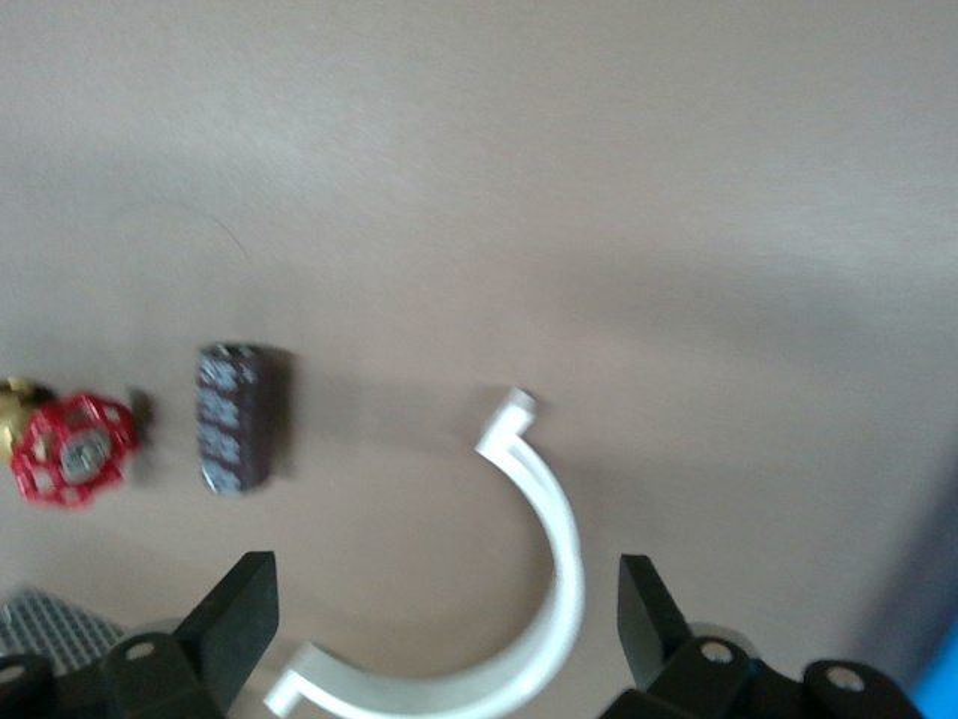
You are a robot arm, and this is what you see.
Advance the TCP 10 cm along its approach direction: would it remain short of the red valve handle @ column 71, row 450? Answer yes or no. no
Is my end effector aligned on the white C-shaped clip @ column 547, row 517 inside 2 cm? Answer yes or no. no
For alignment with the red valve handle @ column 71, row 450, is a rightward move of the end effector required? Answer yes or no. no
I need the approach-axis distance from the fingertips to the dark cylindrical capacitor @ column 237, row 417. Round it. about 8 cm
Does the dark cylindrical capacitor @ column 237, row 417 sit on the left-hand side of the gripper in this picture? Answer yes or no. yes
